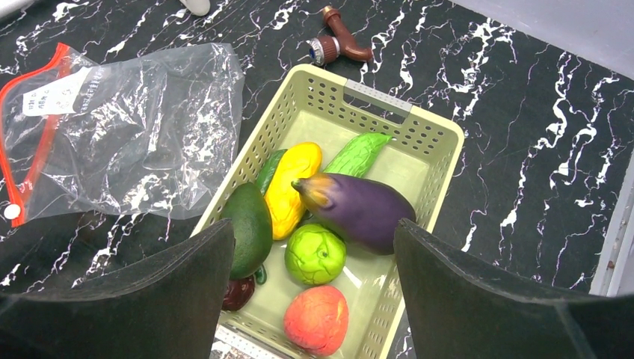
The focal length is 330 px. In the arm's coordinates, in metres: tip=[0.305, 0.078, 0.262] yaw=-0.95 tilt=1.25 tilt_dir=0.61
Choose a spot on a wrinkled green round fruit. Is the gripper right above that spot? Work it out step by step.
Wrinkled green round fruit: at (315, 248)
Where the gripper would land: (312, 270)
Error right in the picture: about 0.003 m
Error up in the picture: about 0.020 m
Picture right, in the arm's axes = (cos(yaw), sin(yaw)) = (cos(-0.95), sin(-0.95)) = (0.582, -0.813)
Picture up, in the arm's axes = (-sin(yaw), cos(yaw)) = (0.813, 0.582)
Move = error right * picture right + error up * picture up = 0.003 * (0.582, -0.813) + 0.020 * (0.813, 0.582) = (0.018, 0.009) m
Target = tip + move = (0.305, 0.078) + (0.018, 0.009) = (0.323, 0.087) m
Length of the move = sqrt(0.018^2 + 0.009^2) = 0.02012 m
Lined up (within 0.02 m)? 0.02012 >= 0.02, so no
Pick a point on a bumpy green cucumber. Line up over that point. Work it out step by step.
Bumpy green cucumber: at (353, 161)
Where the gripper would land: (312, 270)
Error right in the picture: about 0.048 m
Error up in the picture: about 0.123 m
Picture right, in the arm's axes = (cos(yaw), sin(yaw)) = (cos(-0.95), sin(-0.95)) = (0.582, -0.813)
Picture up, in the arm's axes = (-sin(yaw), cos(yaw)) = (0.813, 0.582)
Move = error right * picture right + error up * picture up = 0.048 * (0.582, -0.813) + 0.123 * (0.813, 0.582) = (0.128, 0.033) m
Target = tip + move = (0.305, 0.078) + (0.128, 0.033) = (0.433, 0.111) m
Length of the move = sqrt(0.128^2 + 0.033^2) = 0.132 m
Lined up before moving (within 0.02 m)? 0.132 >= 0.02, so no
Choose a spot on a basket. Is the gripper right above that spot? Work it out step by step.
Basket: at (309, 115)
Where the gripper would land: (312, 270)
Error right in the picture: about -0.003 m
Error up in the picture: about 0.210 m
Picture right, in the arm's axes = (cos(yaw), sin(yaw)) = (cos(-0.95), sin(-0.95)) = (0.582, -0.813)
Picture up, in the arm's axes = (-sin(yaw), cos(yaw)) = (0.813, 0.582)
Move = error right * picture right + error up * picture up = -0.003 * (0.582, -0.813) + 0.210 * (0.813, 0.582) = (0.169, 0.125) m
Target = tip + move = (0.305, 0.078) + (0.169, 0.125) = (0.474, 0.203) m
Length of the move = sqrt(0.169^2 + 0.125^2) = 0.210 m
Lined up (within 0.02 m)? 0.210 >= 0.02, so no
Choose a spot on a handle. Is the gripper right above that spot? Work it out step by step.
Handle: at (355, 89)
Where the gripper would land: (312, 270)
Error right in the picture: about 0.049 m
Error up in the picture: about 0.195 m
Picture right, in the arm's axes = (cos(yaw), sin(yaw)) = (cos(-0.95), sin(-0.95)) = (0.582, -0.813)
Picture up, in the arm's axes = (-sin(yaw), cos(yaw)) = (0.813, 0.582)
Move = error right * picture right + error up * picture up = 0.049 * (0.582, -0.813) + 0.195 * (0.813, 0.582) = (0.187, 0.074) m
Target = tip + move = (0.305, 0.078) + (0.187, 0.074) = (0.492, 0.152) m
Length of the move = sqrt(0.187^2 + 0.074^2) = 0.201 m
Lined up (within 0.02 m)? 0.201 >= 0.02, so no
